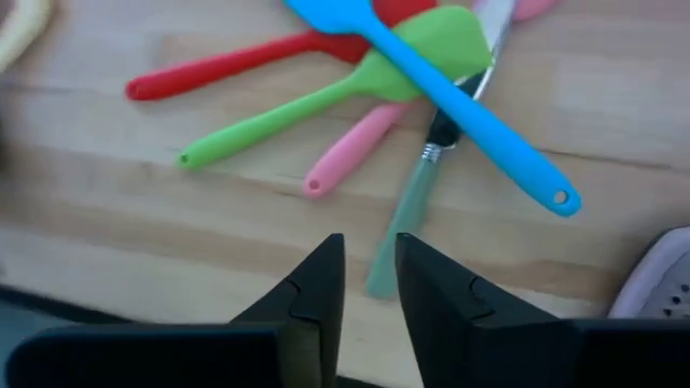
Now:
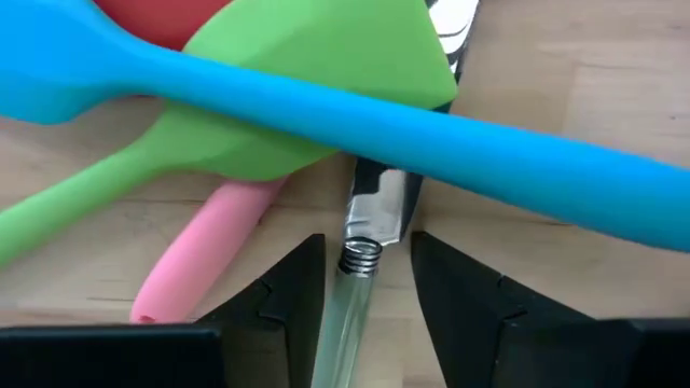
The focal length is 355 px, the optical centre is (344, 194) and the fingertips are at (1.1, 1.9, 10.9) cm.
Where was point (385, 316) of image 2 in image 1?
[442, 204]
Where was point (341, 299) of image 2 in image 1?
[419, 173]
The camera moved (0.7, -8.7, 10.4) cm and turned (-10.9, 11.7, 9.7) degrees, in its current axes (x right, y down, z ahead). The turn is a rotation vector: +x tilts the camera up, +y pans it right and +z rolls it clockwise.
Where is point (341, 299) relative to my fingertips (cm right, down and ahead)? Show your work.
Match in image 1: (419, 173)
Lens distortion: small
Without the rotation = (419, 173) rotated by (10.9, -11.7, -9.7) degrees = (336, 98)
Parallax in y = 98 - 299 = -201 px
Pixels from centre = 98 - 194 = -96 px
Depth = (focal length * move down - pixels from centre * move ahead) / parallax = (355 * (-8.7) - (-96) * 10.4) / (-201) = (-3088.5 - (-998.4)) / (-201) = -2090.1 / (-201) = 10.4 cm
Right of the camera = (x - centre x) * depth / focal length = (341 - 344) * 10.4 / 355 = -0.1 cm
Down from the camera = (y - centre y) * depth / focal length = (299 - 194) * 10.4 / 355 = 3.1 cm
Offset = (right, down, depth) - fingertips = (-0.1, 3.1, 10.4) - (1.1, 1.9, 10.9) = (-1.2, 1.2, -0.5) cm
Would the fingertips close on that exact spot? yes
